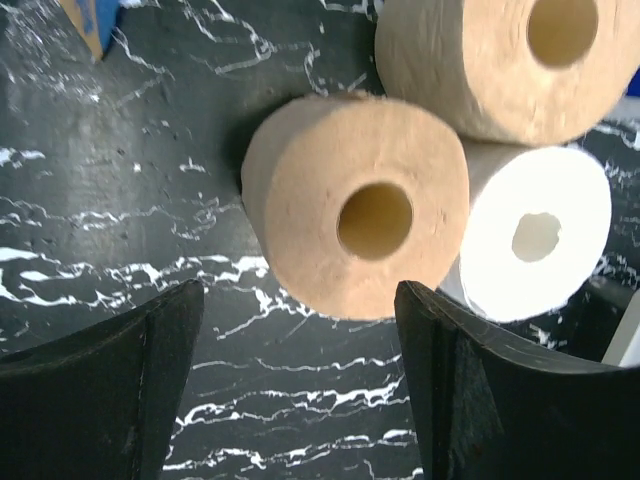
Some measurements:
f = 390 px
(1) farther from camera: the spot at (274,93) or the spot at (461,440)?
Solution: spot at (274,93)
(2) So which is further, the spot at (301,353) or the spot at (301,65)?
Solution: spot at (301,353)
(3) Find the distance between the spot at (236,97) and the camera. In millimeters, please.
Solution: 256
